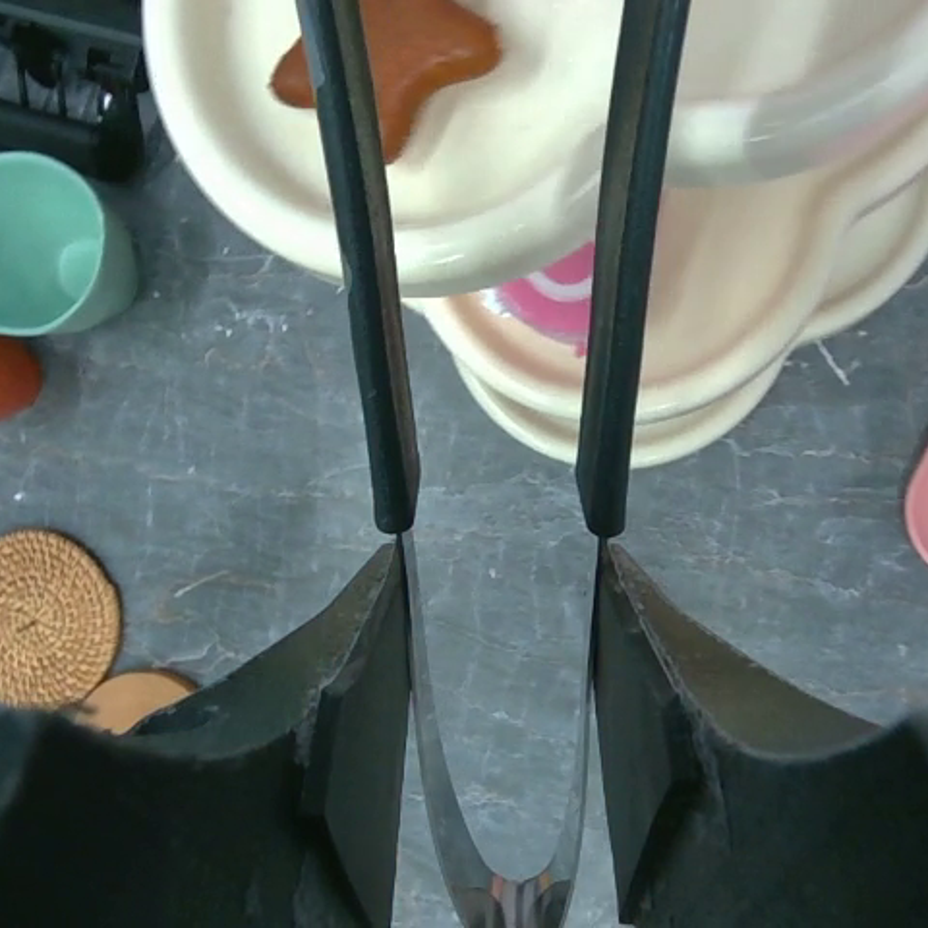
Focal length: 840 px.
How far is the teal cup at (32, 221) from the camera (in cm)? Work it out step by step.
Real size ≈ 8.6 cm
Opposite edges: (32, 153), (32, 335)
Size in the image = 335 − 153 = 182 px
Depth = focal length × real size ÷ size in the image = 840 × 8.6 ÷ 182 = 39.7 cm
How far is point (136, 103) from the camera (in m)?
0.425
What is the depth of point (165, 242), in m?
0.442
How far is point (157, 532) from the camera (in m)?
0.440
